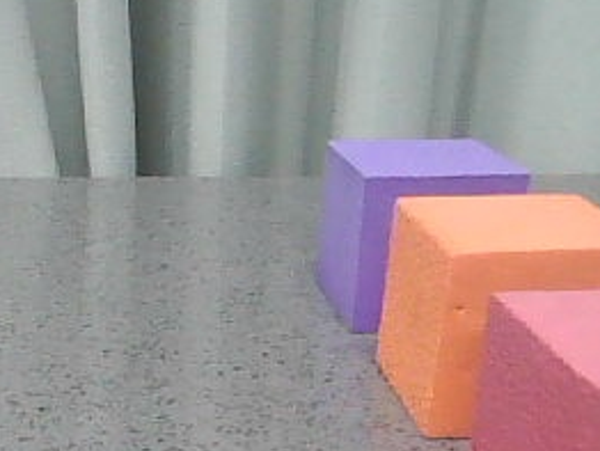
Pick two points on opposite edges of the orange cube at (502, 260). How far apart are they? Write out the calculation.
Actual size ≈ 8.2 cm
Edges: (380, 362), (579, 197)
Size in pixels = √((579 − 380)² + (362 − 197)²) = 259 px
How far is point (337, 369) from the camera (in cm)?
38.9
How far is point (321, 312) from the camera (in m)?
0.441
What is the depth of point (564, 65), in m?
0.639
